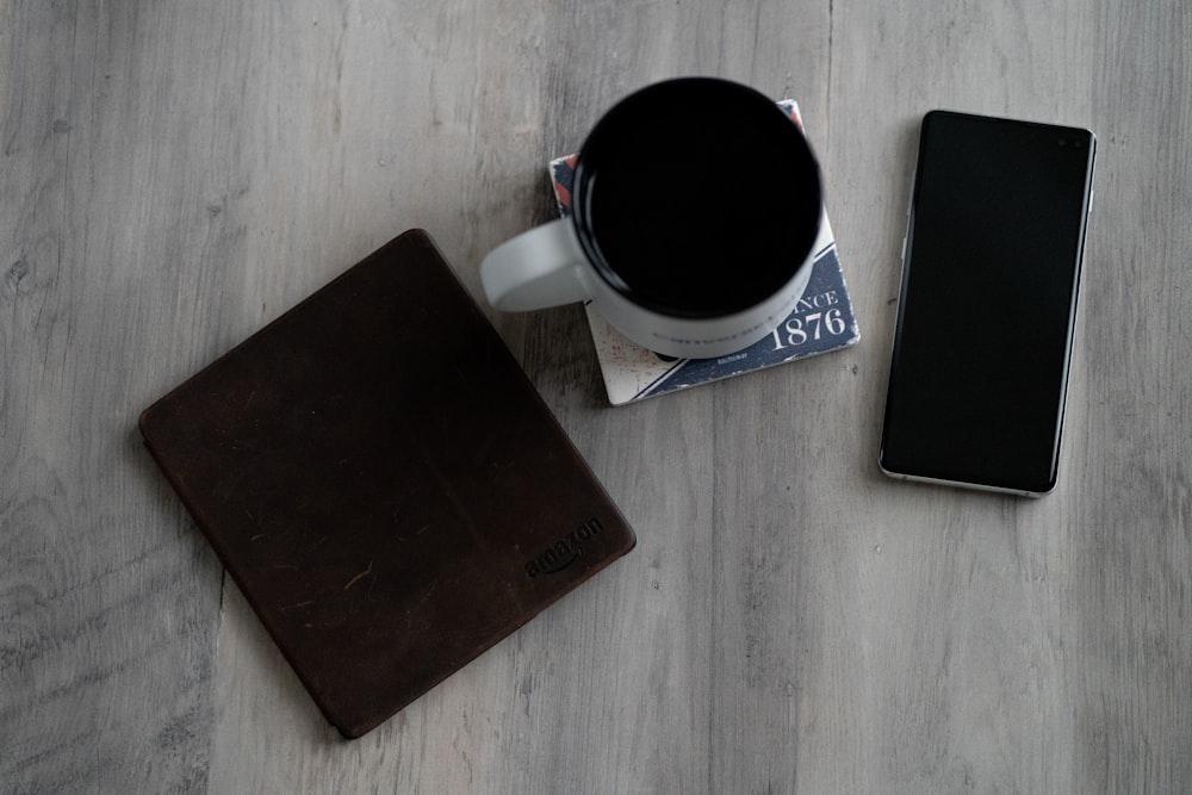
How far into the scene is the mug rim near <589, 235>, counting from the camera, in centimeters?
49.3 cm
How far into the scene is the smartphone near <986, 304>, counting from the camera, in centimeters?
57.9 cm
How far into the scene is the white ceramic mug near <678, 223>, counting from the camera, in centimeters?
49.8 cm
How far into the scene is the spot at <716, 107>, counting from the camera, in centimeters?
50.0 cm
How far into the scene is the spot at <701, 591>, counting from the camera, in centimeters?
58.5 cm
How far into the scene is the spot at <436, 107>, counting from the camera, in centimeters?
59.8 cm
